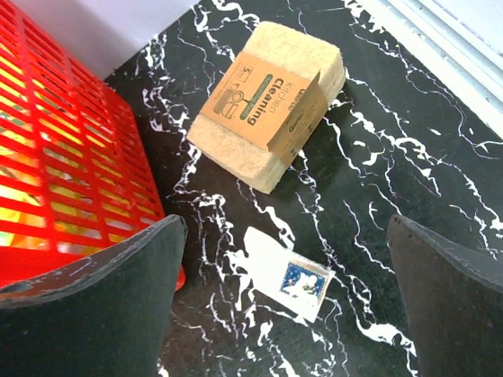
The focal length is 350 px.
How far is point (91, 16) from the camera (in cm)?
43.3
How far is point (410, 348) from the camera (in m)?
0.276
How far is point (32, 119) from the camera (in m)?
0.256
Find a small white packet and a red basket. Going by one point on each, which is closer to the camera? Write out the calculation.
Small white packet: at (286, 276), depth ≈ 31.9 cm
Red basket: at (78, 192), depth ≈ 26.4 cm
Depths: 26.4 < 31.9
Closer to the camera: red basket
